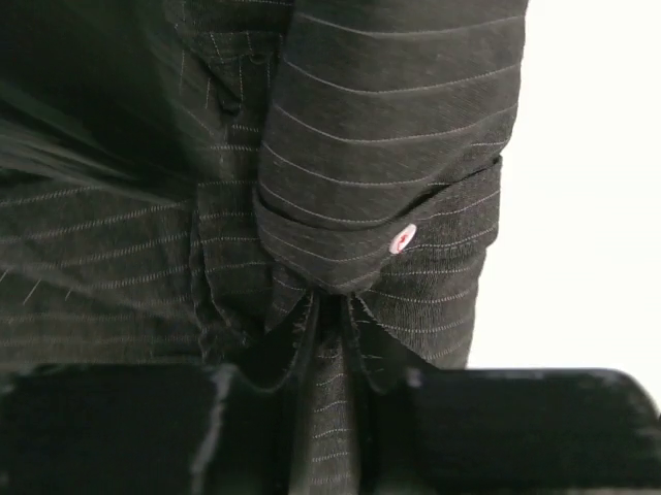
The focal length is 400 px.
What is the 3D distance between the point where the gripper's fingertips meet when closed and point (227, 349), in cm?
5.2

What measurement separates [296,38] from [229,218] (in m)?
0.067

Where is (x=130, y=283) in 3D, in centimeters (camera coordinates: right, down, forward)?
(-7.7, 1.2, 15.3)

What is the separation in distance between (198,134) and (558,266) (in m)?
0.188

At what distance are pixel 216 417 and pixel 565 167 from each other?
208 mm

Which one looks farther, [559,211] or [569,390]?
[559,211]

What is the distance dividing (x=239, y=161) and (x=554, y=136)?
146 mm

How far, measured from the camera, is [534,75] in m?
0.178

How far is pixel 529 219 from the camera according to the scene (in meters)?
0.201

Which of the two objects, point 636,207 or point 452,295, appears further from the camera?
point 636,207

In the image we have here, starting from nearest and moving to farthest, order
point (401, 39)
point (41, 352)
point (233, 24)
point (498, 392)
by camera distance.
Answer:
1. point (498, 392)
2. point (401, 39)
3. point (233, 24)
4. point (41, 352)

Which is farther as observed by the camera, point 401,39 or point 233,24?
point 233,24

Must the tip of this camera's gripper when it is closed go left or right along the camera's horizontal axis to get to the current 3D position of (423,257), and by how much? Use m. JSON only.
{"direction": "right", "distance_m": 0.034}

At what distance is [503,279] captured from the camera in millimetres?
210

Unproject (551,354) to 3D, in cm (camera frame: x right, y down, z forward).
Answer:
(12.5, 6.0, 23.1)

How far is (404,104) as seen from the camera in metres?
0.115

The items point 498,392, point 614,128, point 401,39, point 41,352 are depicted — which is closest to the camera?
point 498,392

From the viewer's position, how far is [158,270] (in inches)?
6.03

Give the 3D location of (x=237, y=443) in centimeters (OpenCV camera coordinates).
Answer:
(-1.1, 2.1, 4.4)

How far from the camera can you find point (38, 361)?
16.6 centimetres

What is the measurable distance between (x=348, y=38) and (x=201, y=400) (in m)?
0.105

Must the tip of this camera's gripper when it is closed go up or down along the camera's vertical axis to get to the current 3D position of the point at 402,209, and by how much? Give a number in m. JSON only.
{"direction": "up", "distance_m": 0.031}

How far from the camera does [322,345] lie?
0.143m

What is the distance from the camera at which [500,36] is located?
4.67 inches

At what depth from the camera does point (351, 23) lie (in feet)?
0.354

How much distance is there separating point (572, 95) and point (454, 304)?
0.116m

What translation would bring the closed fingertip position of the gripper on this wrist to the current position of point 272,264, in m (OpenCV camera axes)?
(-0.022, -0.012, 0.008)
